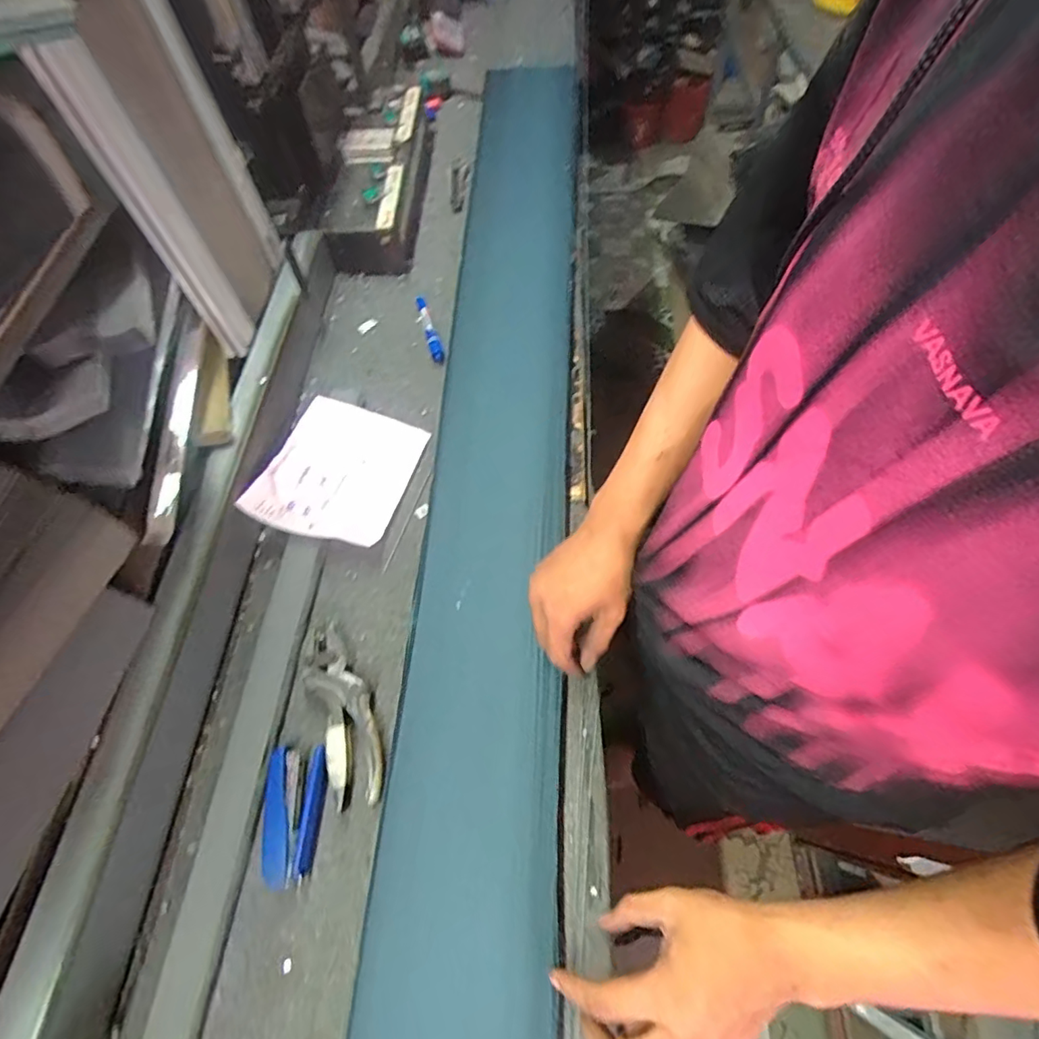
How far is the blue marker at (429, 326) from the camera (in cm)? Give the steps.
Edge pixels: (418, 296), (441, 364)
Real span across the line of sight ≈ 10.7 cm
Span in pixels = √((441 − 418)² + (364 − 296)²) = 72 px
Focal length ≈ 530 px
Depth = focal length × real span / span in pixels = 530 × 10.7 / 72 = 78.8 cm
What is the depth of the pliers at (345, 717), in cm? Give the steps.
Edge pixels: (325, 627), (370, 807)
Real span across the line of sight ≈ 18.1 cm
Span in pixels = √((370 − 325)² + (807 − 627)²) = 186 px
Depth = focal length × real span / span in pixels = 530 × 18.1 / 186 = 51.6 cm
